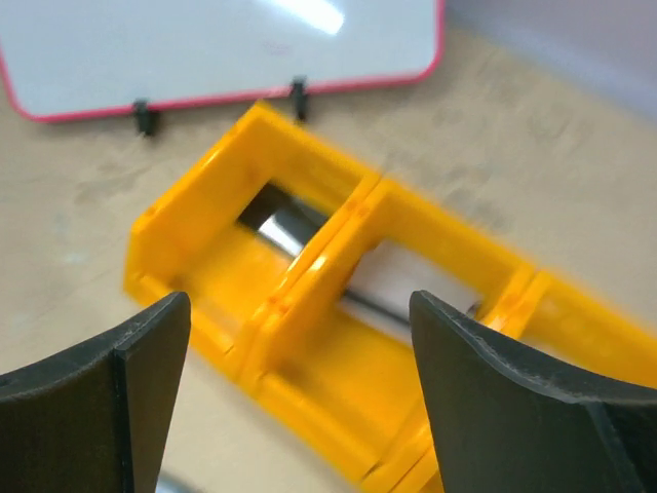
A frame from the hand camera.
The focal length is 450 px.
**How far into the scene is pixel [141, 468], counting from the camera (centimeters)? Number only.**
10.1

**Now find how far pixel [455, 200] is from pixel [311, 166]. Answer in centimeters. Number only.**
13.8

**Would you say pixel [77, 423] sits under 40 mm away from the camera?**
No.

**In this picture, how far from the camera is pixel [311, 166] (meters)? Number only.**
0.354

